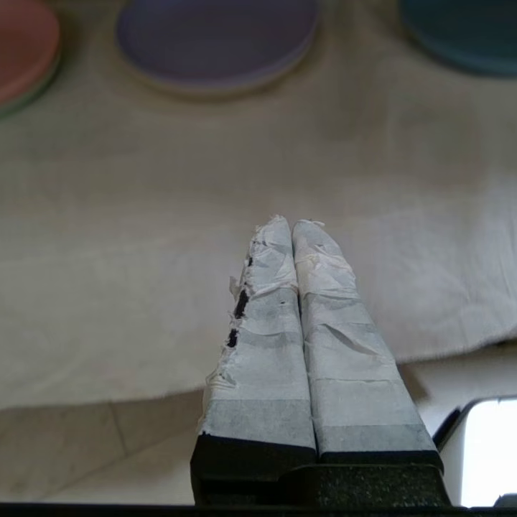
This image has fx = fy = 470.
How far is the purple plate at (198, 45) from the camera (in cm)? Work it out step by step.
True size ≈ 17.0 cm
Endpoints: (118, 45), (309, 45)
Size in pixels = 309 − 118 = 191 px
Distance = focal length × true size / size in pixels = 470 × 17.0 / 191 = 41.8 cm
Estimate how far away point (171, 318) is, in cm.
41.0
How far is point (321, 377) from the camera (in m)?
0.087
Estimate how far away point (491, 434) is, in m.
0.453
